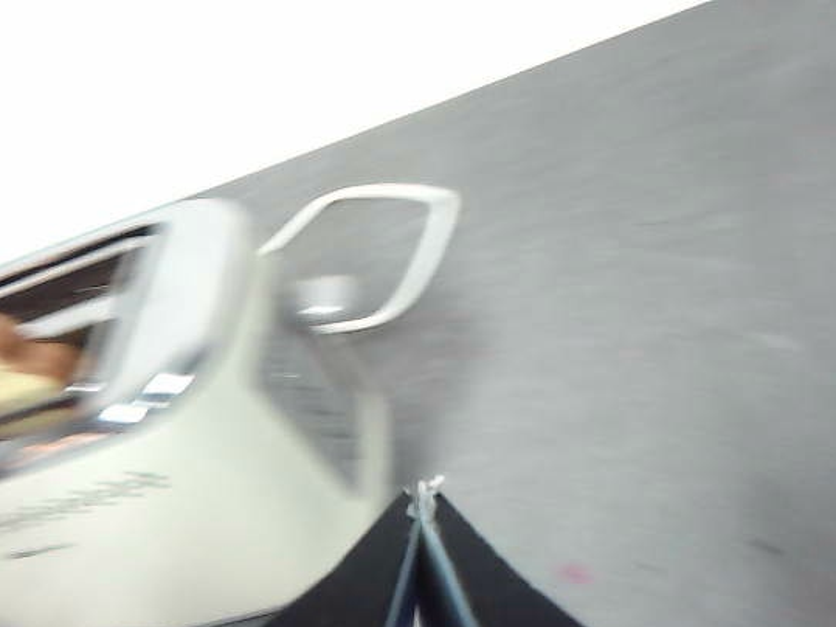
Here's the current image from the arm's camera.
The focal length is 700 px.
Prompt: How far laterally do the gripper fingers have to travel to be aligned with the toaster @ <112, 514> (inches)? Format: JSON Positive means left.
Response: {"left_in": 5.3}

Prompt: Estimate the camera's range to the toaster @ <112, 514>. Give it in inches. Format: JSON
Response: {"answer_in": 11.7}

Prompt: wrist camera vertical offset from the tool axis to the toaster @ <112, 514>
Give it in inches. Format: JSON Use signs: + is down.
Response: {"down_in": 3.6}

